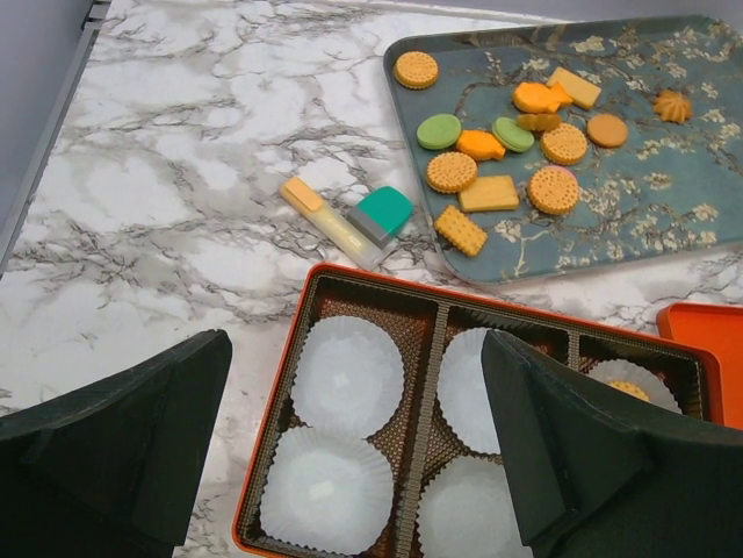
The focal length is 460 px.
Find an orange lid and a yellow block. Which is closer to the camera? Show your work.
Orange lid: pixel (711, 328), depth ≈ 41.1 cm
Yellow block: pixel (584, 93), depth ≈ 49.6 cm
Compare the depths: 41.1 < 49.6
Closer: orange lid
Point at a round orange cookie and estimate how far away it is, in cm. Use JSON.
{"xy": [563, 144], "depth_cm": 46.2}
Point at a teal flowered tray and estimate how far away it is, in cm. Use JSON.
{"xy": [662, 194], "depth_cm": 46.2}
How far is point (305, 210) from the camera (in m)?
0.420
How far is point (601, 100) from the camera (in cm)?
50.8
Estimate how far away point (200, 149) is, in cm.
45.1
